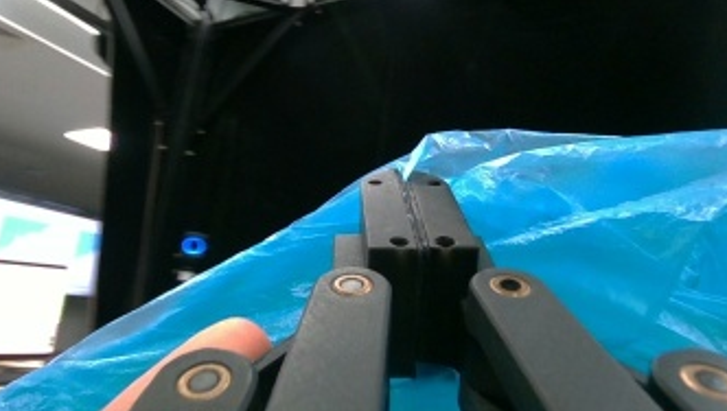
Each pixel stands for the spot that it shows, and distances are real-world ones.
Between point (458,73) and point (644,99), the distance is 0.45 metres.
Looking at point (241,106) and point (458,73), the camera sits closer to point (458,73).
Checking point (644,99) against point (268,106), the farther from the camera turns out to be point (268,106).
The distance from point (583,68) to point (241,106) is 1.06 metres.
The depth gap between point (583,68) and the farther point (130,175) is 0.39 metres.
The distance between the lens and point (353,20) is 1.46 metres.
